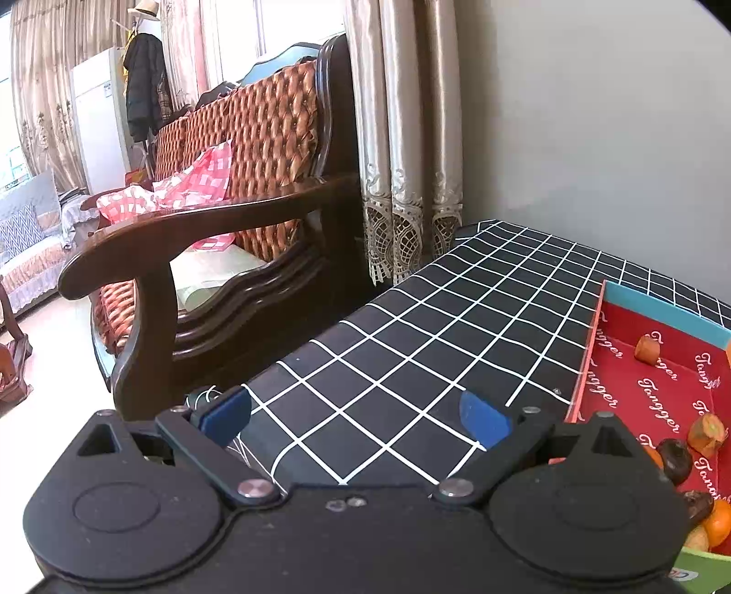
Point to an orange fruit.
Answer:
(719, 522)

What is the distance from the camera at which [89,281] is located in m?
0.359

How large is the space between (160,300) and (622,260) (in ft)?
2.373

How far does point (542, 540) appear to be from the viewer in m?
0.042

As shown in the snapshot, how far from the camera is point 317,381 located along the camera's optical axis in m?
0.268

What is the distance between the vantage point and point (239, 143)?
32.51 inches

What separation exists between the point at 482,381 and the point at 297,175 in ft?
1.896

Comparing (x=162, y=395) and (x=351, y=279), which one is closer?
(x=162, y=395)

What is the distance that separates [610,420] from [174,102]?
2.009 meters

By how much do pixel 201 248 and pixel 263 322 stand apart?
1.146 feet

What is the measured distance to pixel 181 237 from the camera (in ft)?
1.456

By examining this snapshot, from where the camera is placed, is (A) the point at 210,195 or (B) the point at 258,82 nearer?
(B) the point at 258,82

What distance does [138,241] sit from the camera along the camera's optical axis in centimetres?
39.8

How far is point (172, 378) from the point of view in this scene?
51.6 centimetres

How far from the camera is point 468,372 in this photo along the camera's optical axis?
0.261 meters

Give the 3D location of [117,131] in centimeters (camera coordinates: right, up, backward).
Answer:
(-179.8, 132.6, -178.1)

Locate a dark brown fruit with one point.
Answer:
(675, 459)

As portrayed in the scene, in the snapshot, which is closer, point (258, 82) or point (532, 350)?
point (532, 350)

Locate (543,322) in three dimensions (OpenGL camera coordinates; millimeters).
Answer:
(183, -11, -306)
